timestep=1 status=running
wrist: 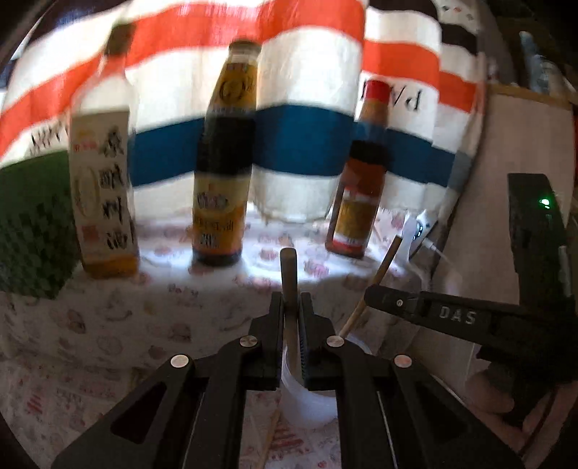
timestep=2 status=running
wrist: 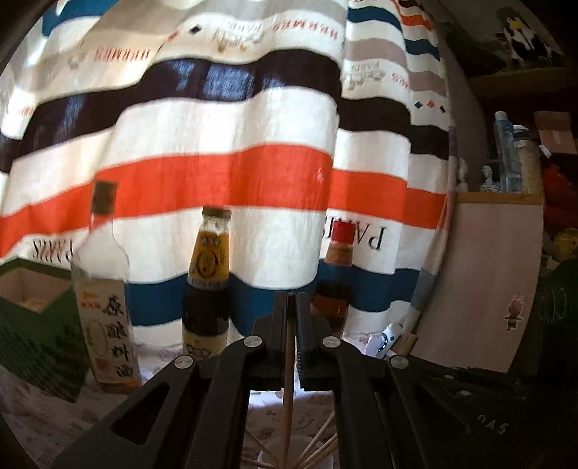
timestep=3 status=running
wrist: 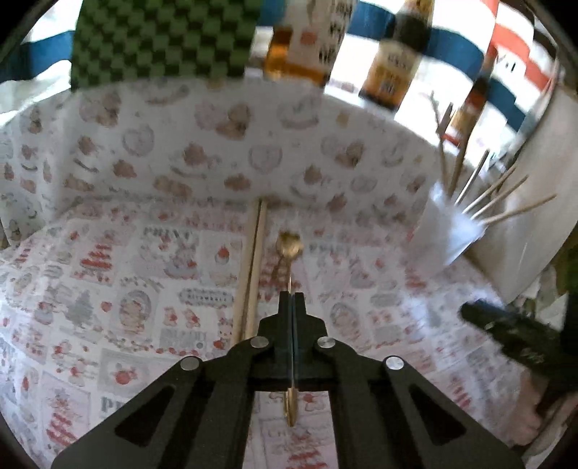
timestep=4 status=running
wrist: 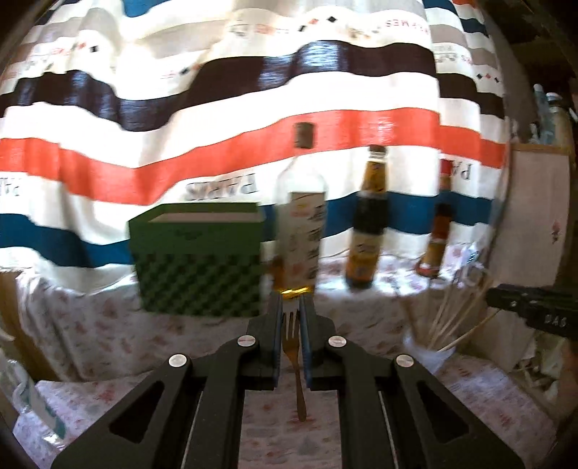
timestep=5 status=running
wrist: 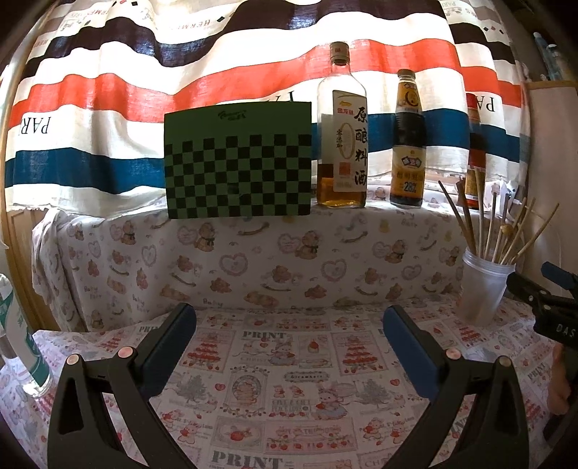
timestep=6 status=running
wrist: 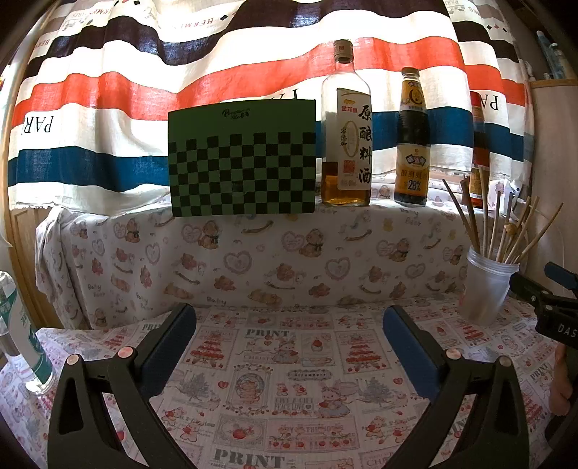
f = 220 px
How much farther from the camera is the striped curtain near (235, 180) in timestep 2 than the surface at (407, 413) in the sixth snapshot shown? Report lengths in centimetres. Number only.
10.3
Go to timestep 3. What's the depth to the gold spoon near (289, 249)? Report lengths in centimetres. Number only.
21.6
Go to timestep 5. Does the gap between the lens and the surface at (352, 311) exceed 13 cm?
yep
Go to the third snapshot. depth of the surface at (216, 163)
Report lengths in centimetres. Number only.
20.9
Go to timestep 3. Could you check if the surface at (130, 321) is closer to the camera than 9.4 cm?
nope
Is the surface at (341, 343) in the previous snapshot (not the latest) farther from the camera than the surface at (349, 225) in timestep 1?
nope
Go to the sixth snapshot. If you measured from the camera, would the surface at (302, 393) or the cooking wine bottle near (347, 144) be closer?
surface at (302, 393)
